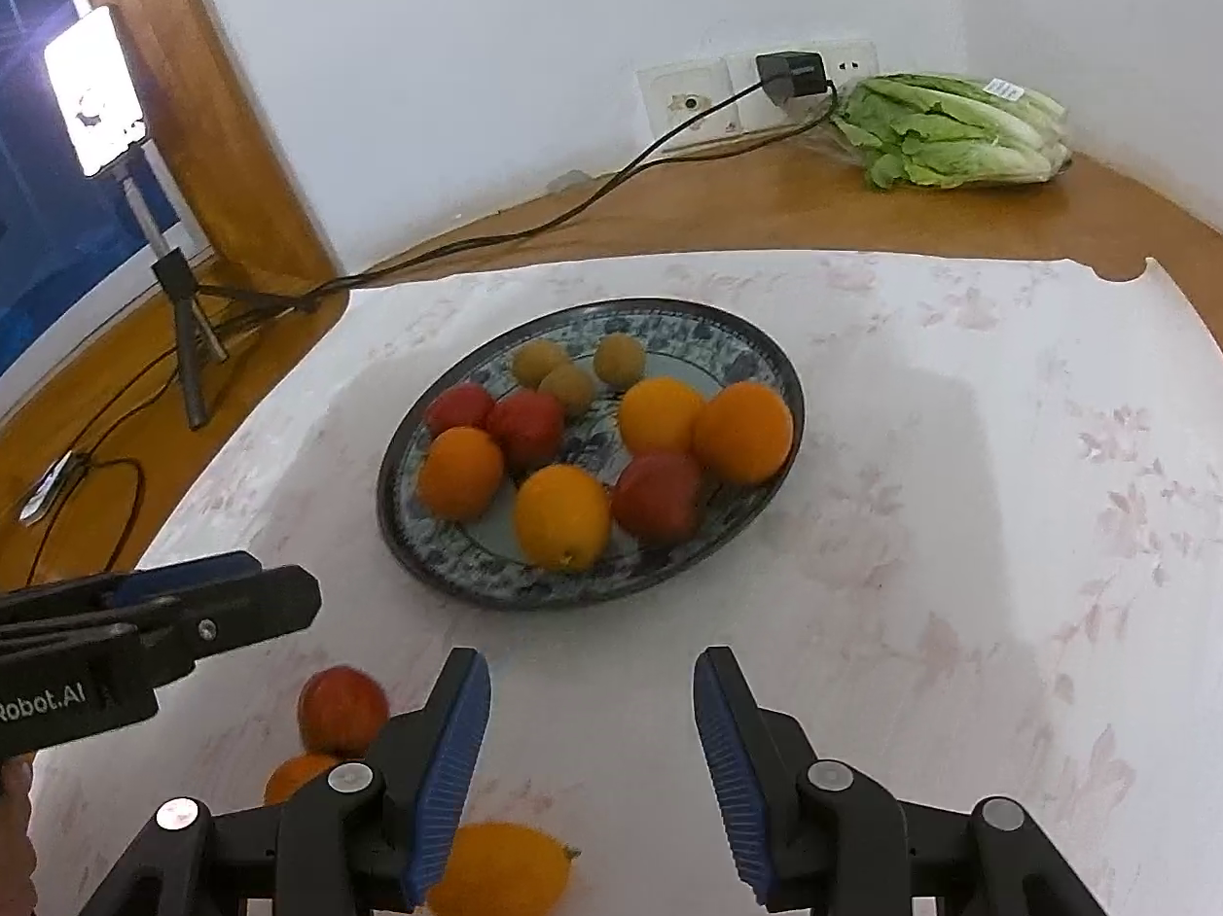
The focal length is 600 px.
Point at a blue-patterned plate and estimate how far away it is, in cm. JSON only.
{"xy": [750, 343], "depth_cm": 24.3}
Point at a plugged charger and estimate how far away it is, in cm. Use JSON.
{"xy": [789, 76], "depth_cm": 40.5}
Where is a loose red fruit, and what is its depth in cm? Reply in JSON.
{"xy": [341, 708], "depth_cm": 16.6}
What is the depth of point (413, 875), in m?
0.065
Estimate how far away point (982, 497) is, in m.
0.179
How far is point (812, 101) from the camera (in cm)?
47.5
